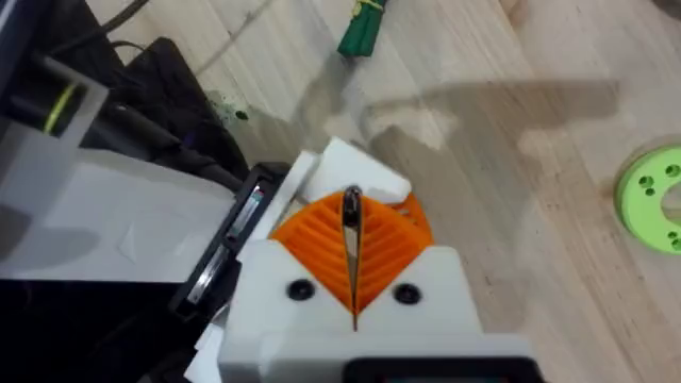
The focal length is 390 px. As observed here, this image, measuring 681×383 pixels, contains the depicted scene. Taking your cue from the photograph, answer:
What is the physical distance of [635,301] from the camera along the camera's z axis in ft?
1.140

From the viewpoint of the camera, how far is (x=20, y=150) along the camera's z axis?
0.131 meters

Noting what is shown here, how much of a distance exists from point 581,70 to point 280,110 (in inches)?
10.77

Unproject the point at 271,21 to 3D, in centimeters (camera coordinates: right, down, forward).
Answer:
(-7.2, -16.1, 38.2)

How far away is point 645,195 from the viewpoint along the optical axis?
310 millimetres

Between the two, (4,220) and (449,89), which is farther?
(449,89)

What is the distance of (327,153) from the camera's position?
215 mm

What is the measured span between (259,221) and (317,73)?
21.5cm

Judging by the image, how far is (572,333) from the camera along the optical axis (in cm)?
36.8

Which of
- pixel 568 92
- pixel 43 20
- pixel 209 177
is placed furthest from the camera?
pixel 568 92

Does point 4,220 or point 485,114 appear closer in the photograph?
point 4,220

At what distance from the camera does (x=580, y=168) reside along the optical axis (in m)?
0.336

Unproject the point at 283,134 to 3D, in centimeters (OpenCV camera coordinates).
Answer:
(-6.4, -5.3, 40.4)

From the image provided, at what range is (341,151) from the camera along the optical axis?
0.703 ft

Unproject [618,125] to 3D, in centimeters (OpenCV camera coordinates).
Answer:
(22.7, -5.1, 32.2)

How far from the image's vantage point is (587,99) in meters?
0.324

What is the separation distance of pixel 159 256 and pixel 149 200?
34mm

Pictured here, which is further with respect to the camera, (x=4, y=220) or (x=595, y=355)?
(x=595, y=355)

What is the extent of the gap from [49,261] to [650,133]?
408mm

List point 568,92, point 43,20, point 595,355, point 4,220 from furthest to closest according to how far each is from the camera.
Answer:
point 595,355, point 568,92, point 4,220, point 43,20

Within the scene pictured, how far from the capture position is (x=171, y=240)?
0.629 ft

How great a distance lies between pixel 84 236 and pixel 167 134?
0.105 metres

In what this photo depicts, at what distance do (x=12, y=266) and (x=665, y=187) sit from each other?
0.409 m
